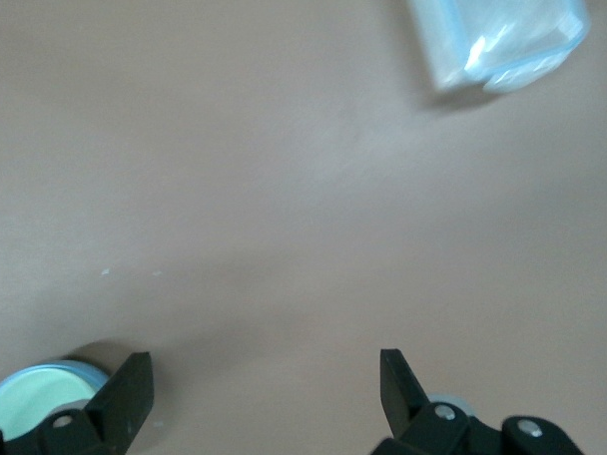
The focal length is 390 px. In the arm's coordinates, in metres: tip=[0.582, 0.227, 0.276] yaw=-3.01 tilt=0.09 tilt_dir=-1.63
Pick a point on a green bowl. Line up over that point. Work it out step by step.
Green bowl: at (27, 400)
Spot straight below the gripper: (277, 263)
Error right in the picture: about -0.257 m
Error up in the picture: about -0.131 m
Picture right, in the arm's axes = (cos(yaw), sin(yaw)) = (cos(-3.01), sin(-3.01)) = (-0.991, -0.131)
Picture up, in the arm's axes = (-sin(yaw), cos(yaw)) = (0.131, -0.991)
Move = error right * picture right + error up * picture up = -0.257 * (-0.991, -0.131) + (-0.131) * (0.131, -0.991) = (0.238, 0.163) m
Target = tip + move = (0.582, 0.227) + (0.238, 0.163) = (0.820, 0.390) m
Length of the move = sqrt(0.238^2 + 0.163^2) = 0.288 m
Lined up to begin with (within 0.02 m)? 0.288 >= 0.02, so no
